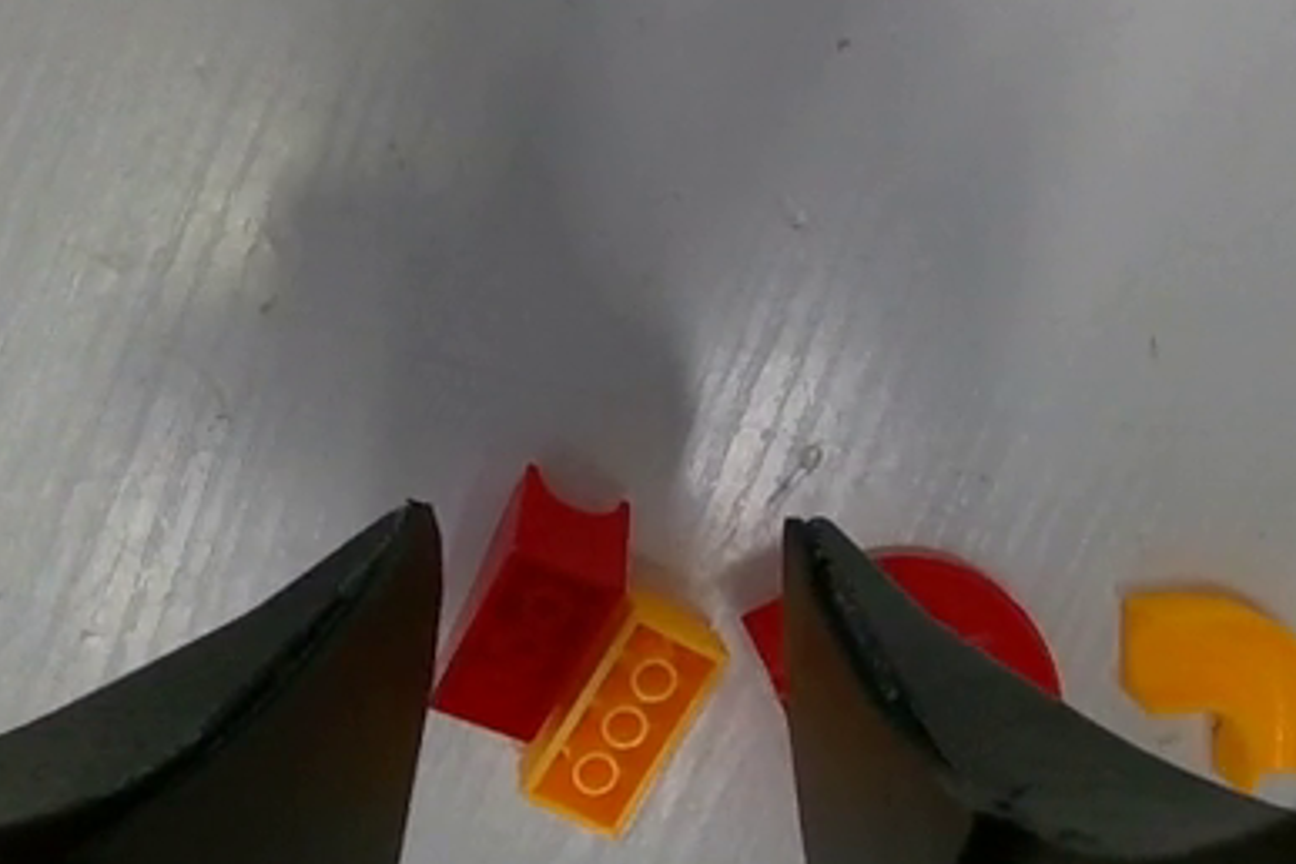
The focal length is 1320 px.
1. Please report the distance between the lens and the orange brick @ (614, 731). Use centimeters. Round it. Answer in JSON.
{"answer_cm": 19}
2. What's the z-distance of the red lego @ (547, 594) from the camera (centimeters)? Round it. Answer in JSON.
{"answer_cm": 17}
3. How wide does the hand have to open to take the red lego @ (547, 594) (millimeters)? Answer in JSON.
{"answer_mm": 17}
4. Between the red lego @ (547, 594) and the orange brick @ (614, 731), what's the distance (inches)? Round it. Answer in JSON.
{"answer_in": 1}
